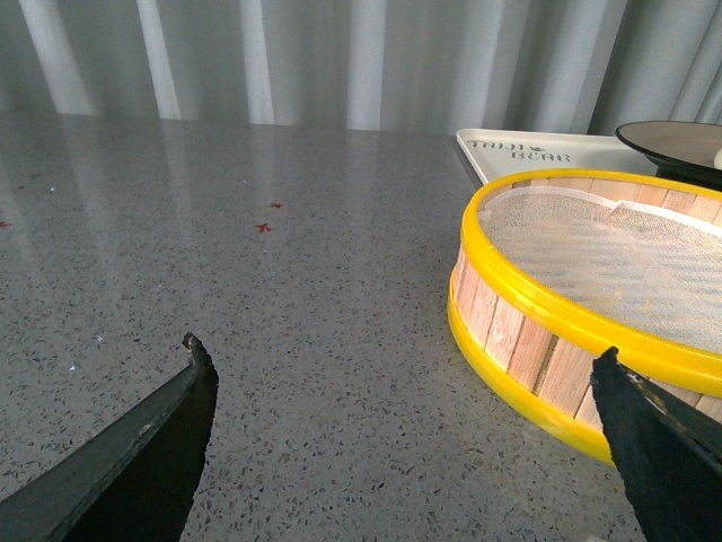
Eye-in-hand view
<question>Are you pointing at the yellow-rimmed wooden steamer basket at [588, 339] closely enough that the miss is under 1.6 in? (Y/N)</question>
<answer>N</answer>
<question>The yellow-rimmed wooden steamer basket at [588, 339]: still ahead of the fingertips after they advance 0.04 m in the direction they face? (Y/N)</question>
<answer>Y</answer>
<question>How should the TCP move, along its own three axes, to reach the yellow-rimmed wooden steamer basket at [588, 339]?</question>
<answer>right: 3.3 in; down: 1.9 in; forward: 2.7 in</answer>
